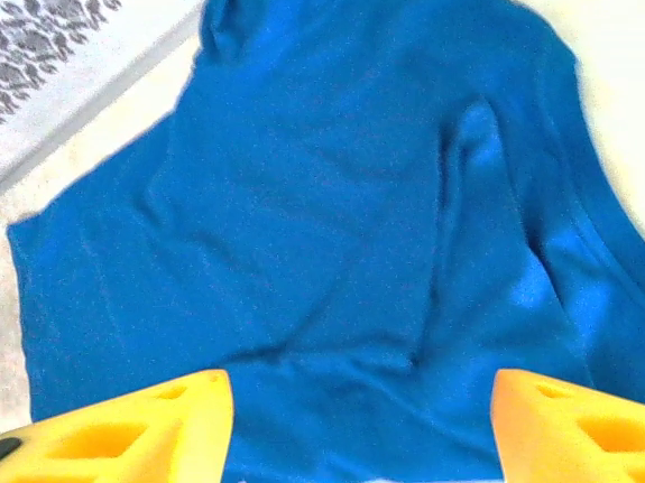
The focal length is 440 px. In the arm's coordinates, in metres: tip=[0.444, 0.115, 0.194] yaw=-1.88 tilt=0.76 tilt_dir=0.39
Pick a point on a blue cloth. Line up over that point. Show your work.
Blue cloth: pixel (370, 217)
Where the gripper would land: (525, 319)
Gap right in the picture ≈ -0.097 m
Gap up in the picture ≈ 0.061 m
Picture right, in the arm's axes = (cos(yaw), sin(yaw)) = (cos(-1.88), sin(-1.88)) = (-0.304, -0.953)
Picture up, in the arm's axes = (-sin(yaw), cos(yaw)) = (0.953, -0.304)
Move = gap right × picture right + gap up × picture up = -0.097 × (-0.304, -0.953) + 0.061 × (0.953, -0.304) = (0.088, 0.074) m
Goal = tip + move = (0.444, 0.115) + (0.088, 0.074) = (0.532, 0.189) m
Length of the move = √(0.088² + 0.074²) = 0.115 m
Lined up to begin with (within 0.02 m)? 0.115 ≥ 0.02, so no
